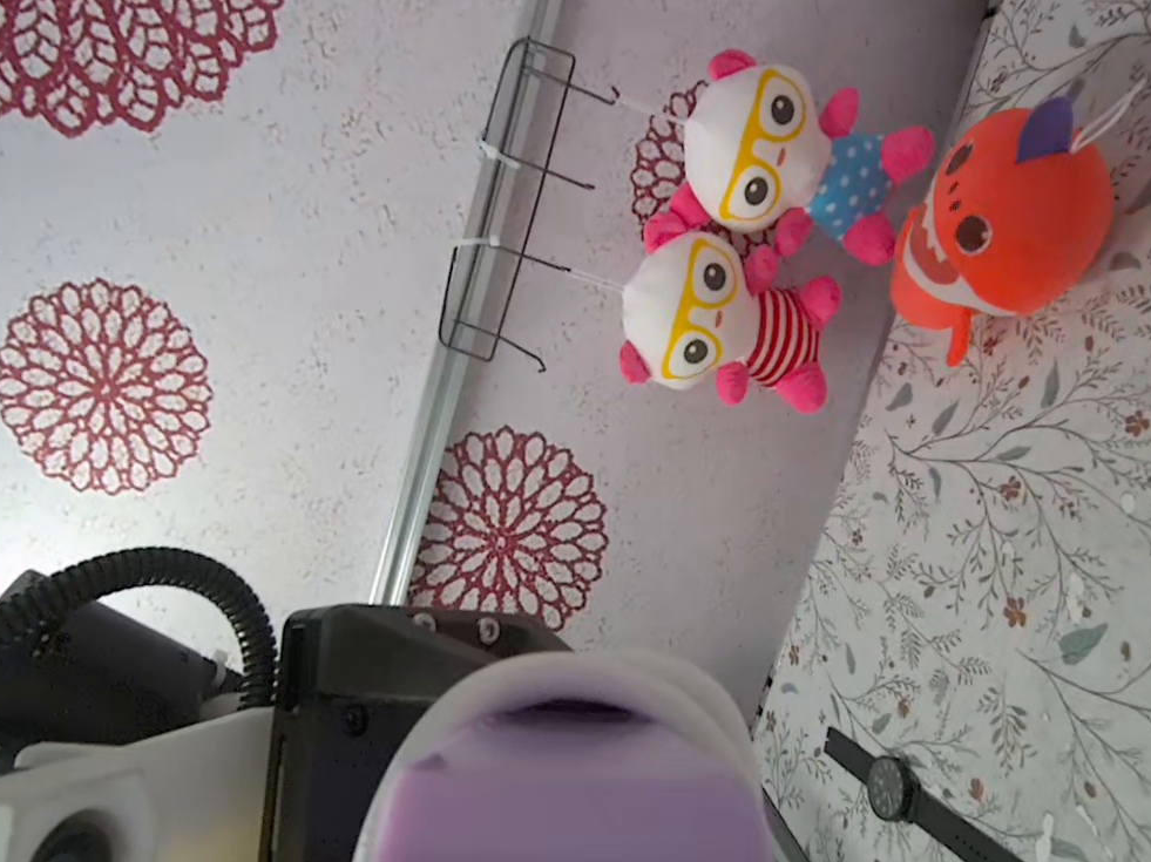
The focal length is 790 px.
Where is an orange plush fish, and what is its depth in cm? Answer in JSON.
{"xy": [1002, 237], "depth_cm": 46.6}
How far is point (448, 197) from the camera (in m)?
0.684
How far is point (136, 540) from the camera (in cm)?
69.6
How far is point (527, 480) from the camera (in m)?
0.749
